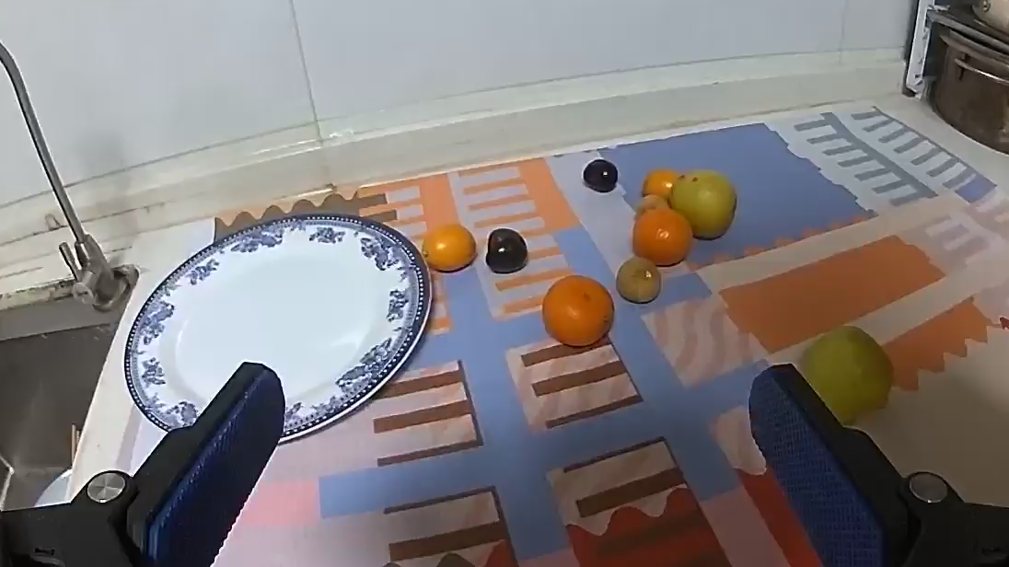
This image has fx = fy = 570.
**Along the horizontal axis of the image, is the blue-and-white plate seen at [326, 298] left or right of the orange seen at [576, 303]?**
Left

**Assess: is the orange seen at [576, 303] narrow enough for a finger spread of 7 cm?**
Yes

